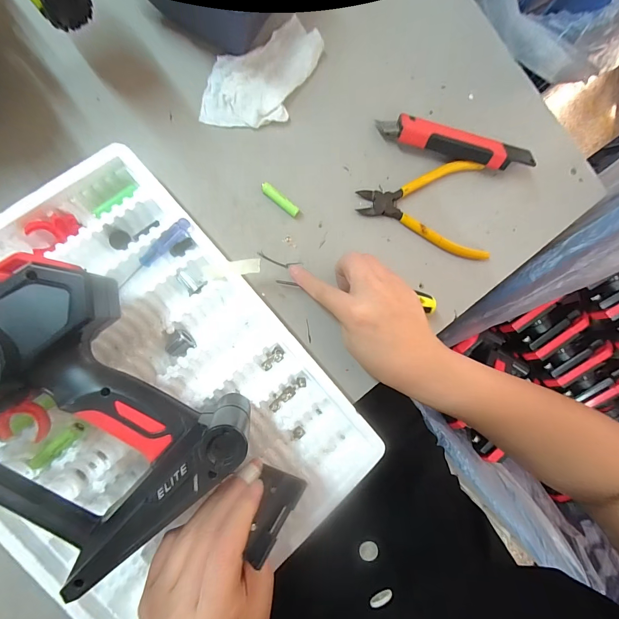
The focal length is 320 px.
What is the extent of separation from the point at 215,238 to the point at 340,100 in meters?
0.20

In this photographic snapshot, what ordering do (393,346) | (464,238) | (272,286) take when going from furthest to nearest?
(464,238) > (272,286) > (393,346)

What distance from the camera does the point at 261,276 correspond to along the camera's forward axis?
0.32 meters

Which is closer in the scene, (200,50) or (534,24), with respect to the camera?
(200,50)

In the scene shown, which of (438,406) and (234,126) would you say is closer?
(438,406)

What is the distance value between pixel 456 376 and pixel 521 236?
0.691 feet

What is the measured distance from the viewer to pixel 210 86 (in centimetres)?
32.2

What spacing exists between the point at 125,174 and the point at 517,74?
1.443 feet

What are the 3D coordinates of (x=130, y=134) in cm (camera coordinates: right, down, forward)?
(-16.8, -16.4, 30.8)

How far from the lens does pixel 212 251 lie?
27.5 cm

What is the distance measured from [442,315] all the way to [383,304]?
0.12 m

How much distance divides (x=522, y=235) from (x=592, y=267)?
0.337 ft

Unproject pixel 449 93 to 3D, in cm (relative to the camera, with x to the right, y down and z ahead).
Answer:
(15.8, -24.4, 36.5)

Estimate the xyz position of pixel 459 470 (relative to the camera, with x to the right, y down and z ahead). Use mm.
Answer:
(252, 272, 539)

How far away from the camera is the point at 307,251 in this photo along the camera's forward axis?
0.33 metres

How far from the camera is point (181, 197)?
31.0cm

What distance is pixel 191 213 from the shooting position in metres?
0.31

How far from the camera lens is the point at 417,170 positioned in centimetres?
34.5

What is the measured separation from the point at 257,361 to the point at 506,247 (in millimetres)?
300

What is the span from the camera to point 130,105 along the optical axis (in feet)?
1.02

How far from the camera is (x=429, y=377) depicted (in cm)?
25.7

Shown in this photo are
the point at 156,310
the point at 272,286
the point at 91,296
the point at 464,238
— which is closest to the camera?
the point at 91,296

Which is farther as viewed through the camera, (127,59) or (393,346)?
(127,59)
